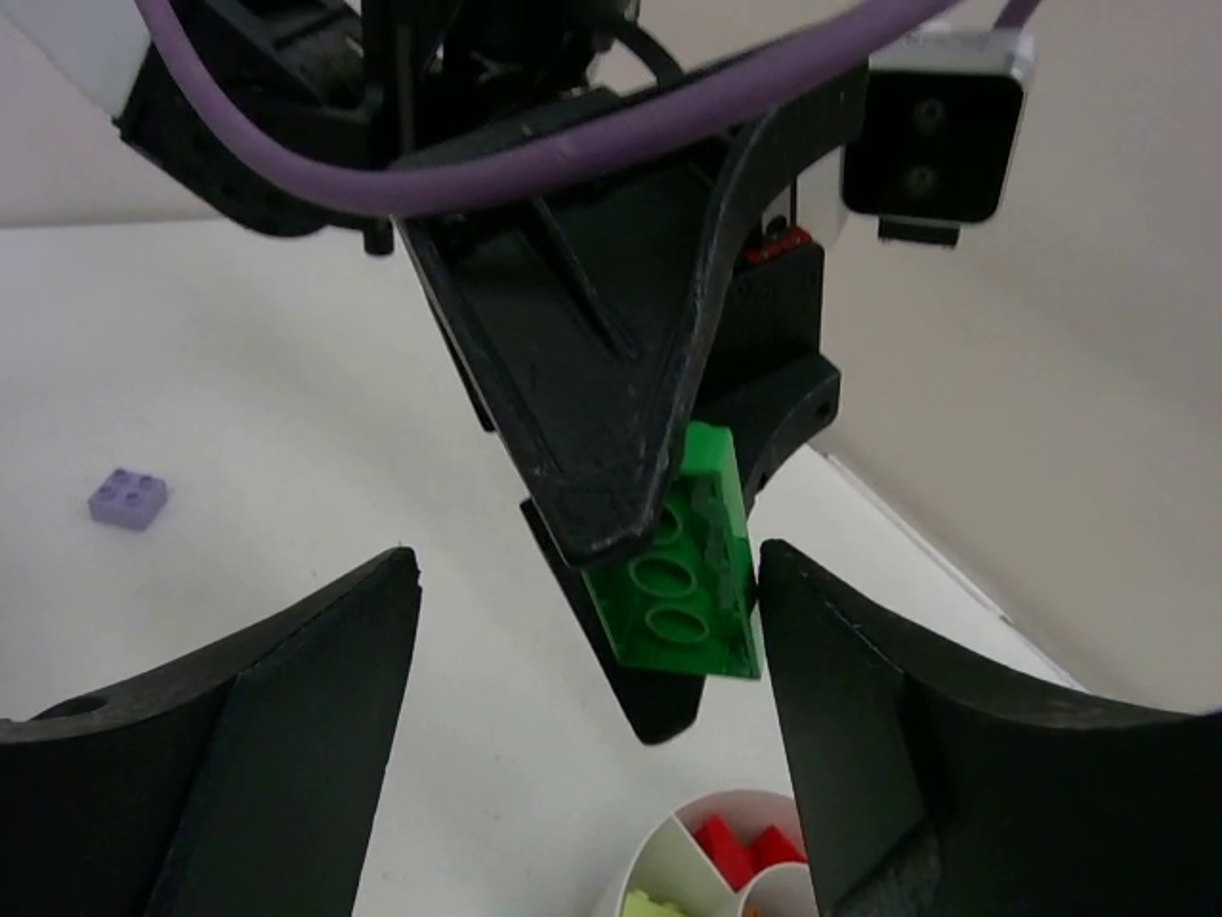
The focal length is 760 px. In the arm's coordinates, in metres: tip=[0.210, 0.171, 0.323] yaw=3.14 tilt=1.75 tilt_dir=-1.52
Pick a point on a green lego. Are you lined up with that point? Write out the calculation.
Green lego: pixel (676, 602)
Where the gripper would land, going straight down: (588, 561)
Offset right in the image ≈ 0.017 m
Offset up in the image ≈ -0.008 m
Image right, in the arm's axes = (cos(yaw), sin(yaw)) = (cos(3.14), sin(3.14)) = (-1.000, 0.002)
Image up, in the arm's axes = (-sin(yaw), cos(yaw)) = (-0.002, -1.000)
Move = offset right × image right + offset up × image up = 0.017 × (-1.000, 0.002) + (-0.008) × (-0.002, -1.000) = (-0.017, 0.008) m
New position = tip + move = (0.210, 0.171) + (-0.017, 0.008) = (0.193, 0.179) m
Distance to move = √((-0.017)² + 0.008²) = 0.019 m
Lined up (within 0.02 m)? 0.019 < 0.02, so yes
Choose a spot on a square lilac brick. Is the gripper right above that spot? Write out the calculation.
Square lilac brick: pixel (128, 501)
Where the gripper would land, going straight down: (588, 561)
Offset right in the image ≈ -0.226 m
Offset up in the image ≈ 0.243 m
Image right, in the arm's axes = (cos(yaw), sin(yaw)) = (cos(3.14), sin(3.14)) = (-1.000, 0.002)
Image up, in the arm's axes = (-sin(yaw), cos(yaw)) = (-0.002, -1.000)
Move = offset right × image right + offset up × image up = -0.226 × (-1.000, 0.002) + 0.243 × (-0.002, -1.000) = (0.226, -0.243) m
New position = tip + move = (0.210, 0.171) + (0.226, -0.243) = (0.436, -0.072) m
Distance to move = √(0.226² + (-0.243)²) = 0.332 m
Lined up (within 0.02 m)? 0.332 ≥ 0.02, so no
